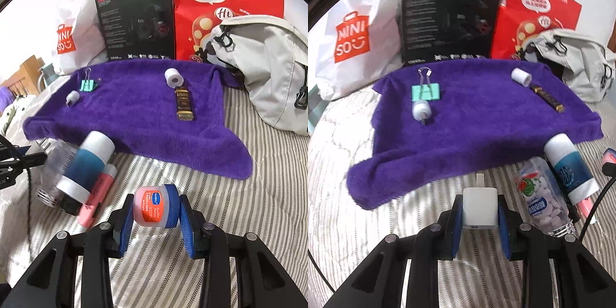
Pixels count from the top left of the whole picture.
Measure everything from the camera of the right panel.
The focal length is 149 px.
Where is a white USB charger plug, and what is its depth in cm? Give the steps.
Location: (480, 207)
Edges: (463, 201), (497, 201)
Apparent span = 497 - 463 = 34 px
Physical span ≈ 2.5 cm
Depth = focal length * physical span / apparent span = 149 * 2.5 / 34 = 11.0 cm
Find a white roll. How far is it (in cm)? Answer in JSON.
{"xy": [521, 76], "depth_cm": 24.4}
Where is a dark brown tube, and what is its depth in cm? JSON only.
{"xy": [548, 98], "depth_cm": 23.6}
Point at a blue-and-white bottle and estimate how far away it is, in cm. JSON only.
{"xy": [571, 168], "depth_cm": 13.0}
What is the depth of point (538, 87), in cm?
25.1
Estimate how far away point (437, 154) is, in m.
0.121
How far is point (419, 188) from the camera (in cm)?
14.0
